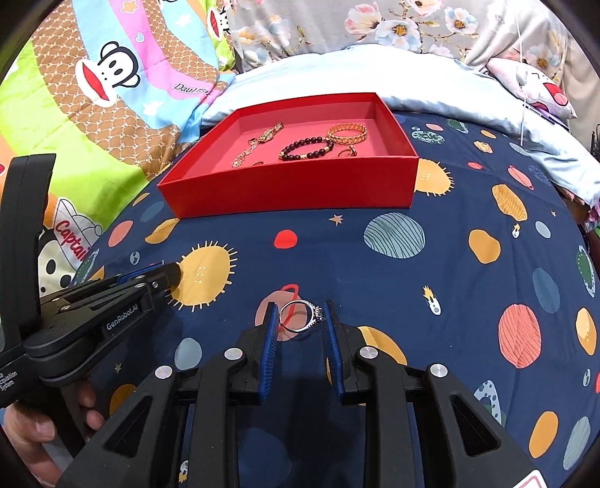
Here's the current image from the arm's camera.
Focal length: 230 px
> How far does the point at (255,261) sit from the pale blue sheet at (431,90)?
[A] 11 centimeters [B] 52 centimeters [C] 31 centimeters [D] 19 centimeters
B
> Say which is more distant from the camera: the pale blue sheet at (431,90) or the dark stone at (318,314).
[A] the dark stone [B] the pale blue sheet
B
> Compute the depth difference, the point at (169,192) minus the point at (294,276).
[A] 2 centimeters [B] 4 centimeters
B
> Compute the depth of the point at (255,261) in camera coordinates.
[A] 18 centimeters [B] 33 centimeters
A
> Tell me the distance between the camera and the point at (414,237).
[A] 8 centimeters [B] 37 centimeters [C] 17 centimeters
C
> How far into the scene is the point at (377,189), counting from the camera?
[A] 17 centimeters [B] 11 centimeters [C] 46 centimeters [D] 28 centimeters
A
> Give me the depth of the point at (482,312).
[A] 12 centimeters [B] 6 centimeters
A
